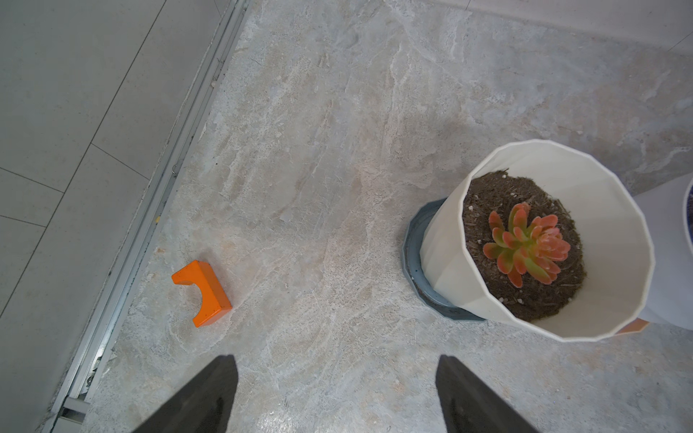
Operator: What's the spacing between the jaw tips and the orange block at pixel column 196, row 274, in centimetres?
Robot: About 22.3 centimetres.
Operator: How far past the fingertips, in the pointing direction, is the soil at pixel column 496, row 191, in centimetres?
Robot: About 15.3 centimetres.
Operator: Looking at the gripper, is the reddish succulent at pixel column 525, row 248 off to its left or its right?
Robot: Right.
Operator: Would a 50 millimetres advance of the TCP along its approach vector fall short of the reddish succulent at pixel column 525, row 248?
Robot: Yes.
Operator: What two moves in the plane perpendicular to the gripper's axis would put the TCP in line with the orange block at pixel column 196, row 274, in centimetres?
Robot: Left 15.1 centimetres, then down 7.1 centimetres.
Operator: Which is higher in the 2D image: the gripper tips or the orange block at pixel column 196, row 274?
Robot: The orange block at pixel column 196, row 274.
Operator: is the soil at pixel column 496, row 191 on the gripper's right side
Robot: Yes.
